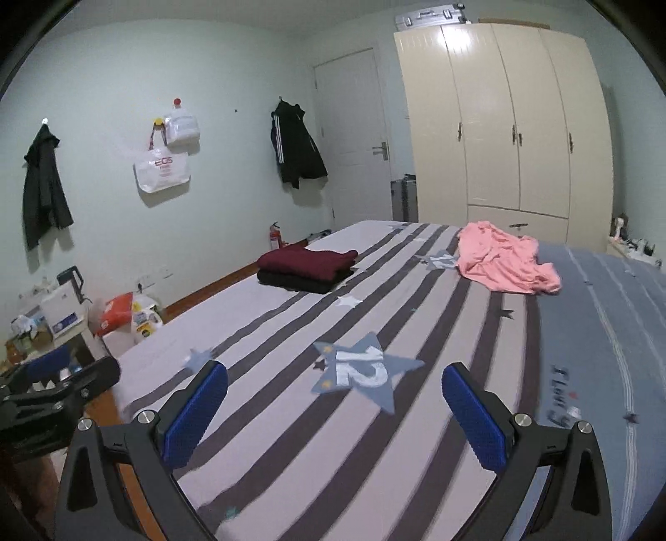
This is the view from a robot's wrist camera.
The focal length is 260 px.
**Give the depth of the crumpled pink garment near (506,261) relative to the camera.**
It's 71.6 cm away.

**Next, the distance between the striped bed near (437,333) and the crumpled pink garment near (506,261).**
That's roughly 46.2 cm.

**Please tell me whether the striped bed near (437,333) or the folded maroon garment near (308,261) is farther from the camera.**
Farther: the folded maroon garment

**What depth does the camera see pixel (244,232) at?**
220.1 cm.

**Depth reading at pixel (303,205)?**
272.2 cm.

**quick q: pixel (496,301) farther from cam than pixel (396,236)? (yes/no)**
no

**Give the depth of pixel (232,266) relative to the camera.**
About 216.8 cm from the camera.

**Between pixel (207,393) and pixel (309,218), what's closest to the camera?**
Pixel (207,393) is closer.

